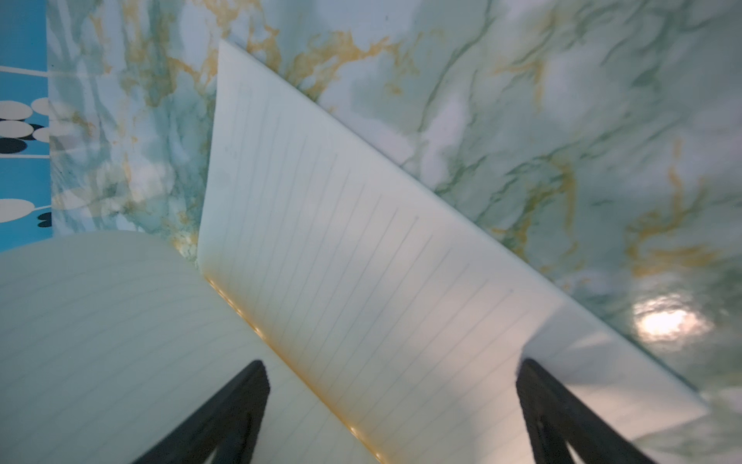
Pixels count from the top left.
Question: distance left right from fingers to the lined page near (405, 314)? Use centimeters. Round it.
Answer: 1 cm to the right

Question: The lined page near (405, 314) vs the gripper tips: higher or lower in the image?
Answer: higher

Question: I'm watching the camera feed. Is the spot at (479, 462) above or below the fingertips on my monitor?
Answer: below

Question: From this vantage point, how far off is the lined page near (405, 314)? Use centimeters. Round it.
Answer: 12 cm

